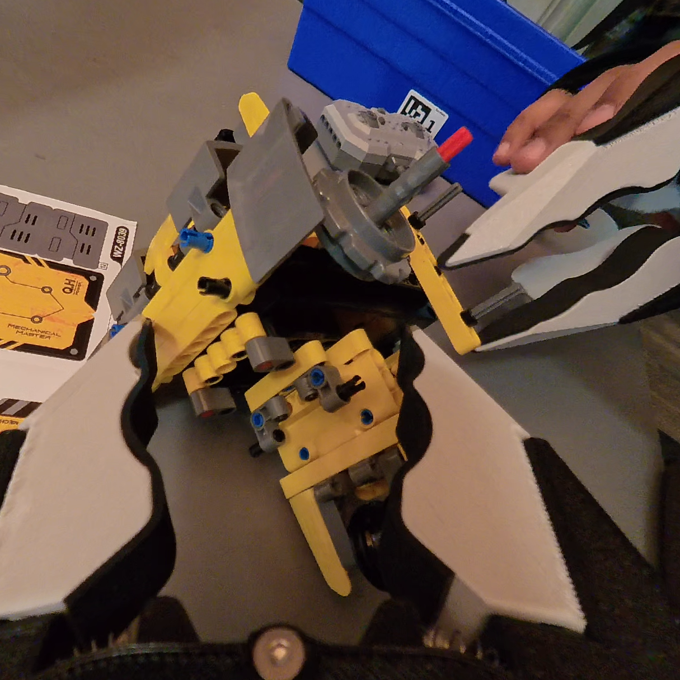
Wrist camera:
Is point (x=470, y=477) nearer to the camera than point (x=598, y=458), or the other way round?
Point (x=470, y=477).

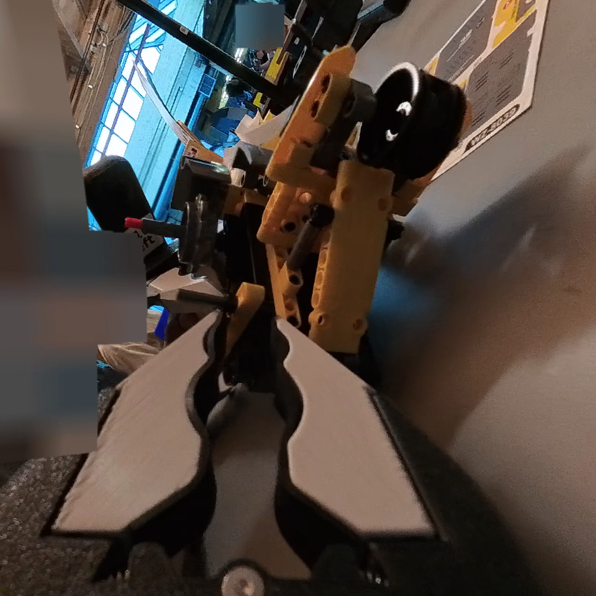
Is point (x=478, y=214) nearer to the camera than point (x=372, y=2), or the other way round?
Point (x=478, y=214).

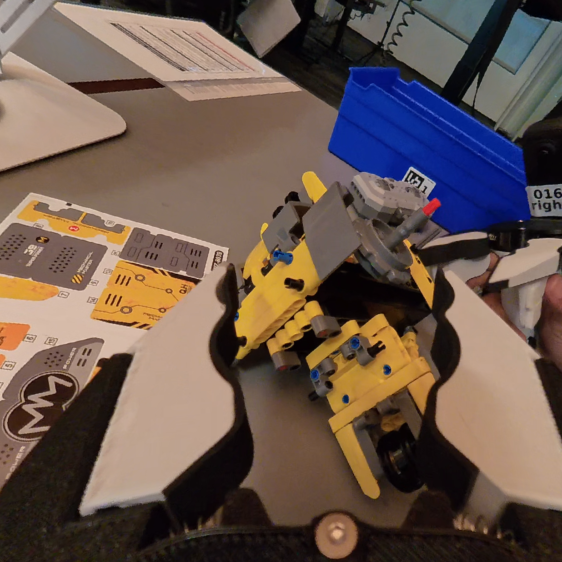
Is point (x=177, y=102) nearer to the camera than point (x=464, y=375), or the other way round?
Point (x=464, y=375).

